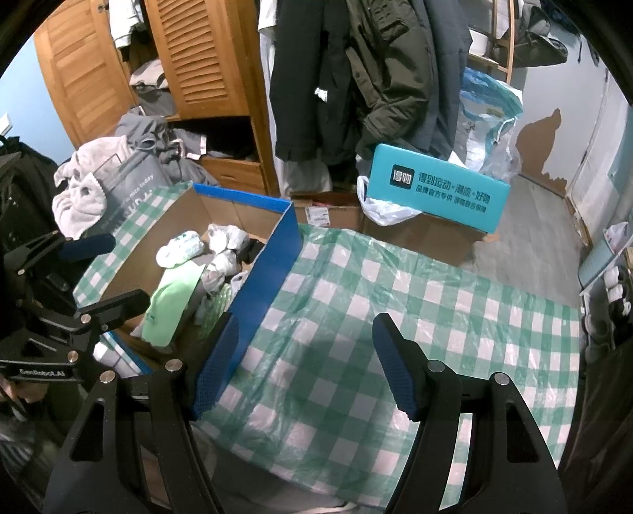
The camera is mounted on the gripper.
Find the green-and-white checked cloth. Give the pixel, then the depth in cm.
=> (415, 316), 34.6 cm
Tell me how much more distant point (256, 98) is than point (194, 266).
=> 28.8 cm.
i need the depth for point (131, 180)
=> 56.0 cm.
